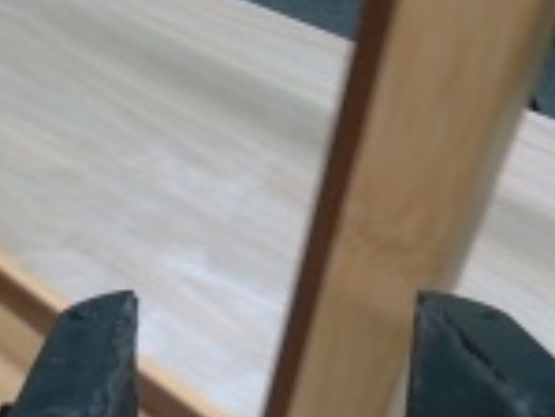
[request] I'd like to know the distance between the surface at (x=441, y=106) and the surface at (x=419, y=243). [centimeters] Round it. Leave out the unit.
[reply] 2
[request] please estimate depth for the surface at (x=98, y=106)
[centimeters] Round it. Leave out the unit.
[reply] 40
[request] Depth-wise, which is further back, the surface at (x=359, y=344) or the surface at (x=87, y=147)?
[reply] surface at (x=87, y=147)
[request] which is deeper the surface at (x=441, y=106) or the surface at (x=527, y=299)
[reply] surface at (x=527, y=299)
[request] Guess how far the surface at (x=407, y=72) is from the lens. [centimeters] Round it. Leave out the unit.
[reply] 12
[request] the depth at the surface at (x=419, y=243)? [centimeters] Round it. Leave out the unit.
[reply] 12
